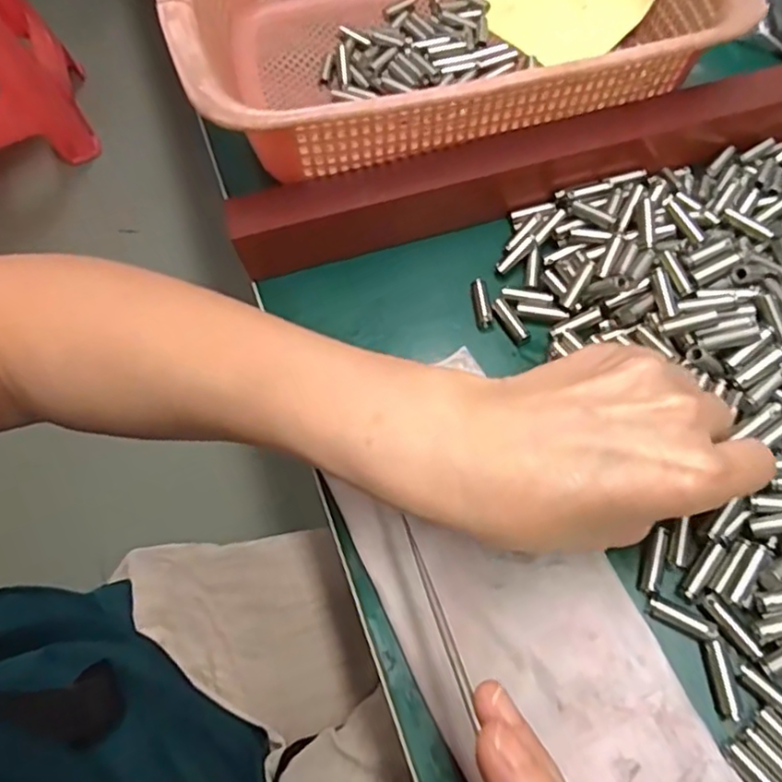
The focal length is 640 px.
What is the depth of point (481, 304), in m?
0.31
